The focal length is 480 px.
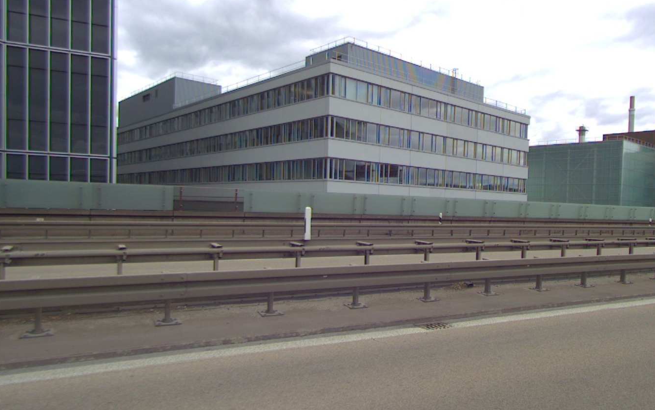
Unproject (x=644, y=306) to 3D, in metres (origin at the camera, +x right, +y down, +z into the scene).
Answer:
(5.24, 1.61, 7.44)

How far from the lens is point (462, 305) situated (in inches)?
284

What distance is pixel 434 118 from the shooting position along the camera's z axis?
52.9 metres

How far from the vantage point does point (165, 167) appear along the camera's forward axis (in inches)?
2950

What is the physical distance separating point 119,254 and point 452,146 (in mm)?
51937

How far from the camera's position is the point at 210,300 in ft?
23.1

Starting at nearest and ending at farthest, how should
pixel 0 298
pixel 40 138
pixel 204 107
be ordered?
1. pixel 0 298
2. pixel 40 138
3. pixel 204 107

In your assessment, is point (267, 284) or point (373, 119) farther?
point (373, 119)

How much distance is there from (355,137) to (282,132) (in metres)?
8.02

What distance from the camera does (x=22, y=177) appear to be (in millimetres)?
18899

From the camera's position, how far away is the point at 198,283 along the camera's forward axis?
19.7 ft

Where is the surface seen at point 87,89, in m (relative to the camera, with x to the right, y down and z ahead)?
(-20.48, -9.56, 43.96)

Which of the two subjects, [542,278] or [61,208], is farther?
[61,208]

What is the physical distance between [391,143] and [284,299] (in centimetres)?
4281

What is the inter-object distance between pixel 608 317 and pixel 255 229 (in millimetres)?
17543

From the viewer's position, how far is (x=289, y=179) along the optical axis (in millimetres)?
48340

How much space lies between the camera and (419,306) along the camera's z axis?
7.22 metres

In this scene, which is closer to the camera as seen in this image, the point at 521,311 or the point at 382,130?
the point at 521,311

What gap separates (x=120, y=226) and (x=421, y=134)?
126ft

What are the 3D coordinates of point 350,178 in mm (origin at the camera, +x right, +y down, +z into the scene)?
(2287, -2399, 45606)

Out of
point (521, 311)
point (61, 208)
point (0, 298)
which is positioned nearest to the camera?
point (0, 298)

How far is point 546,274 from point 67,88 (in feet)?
145

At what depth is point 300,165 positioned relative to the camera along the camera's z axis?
49427mm
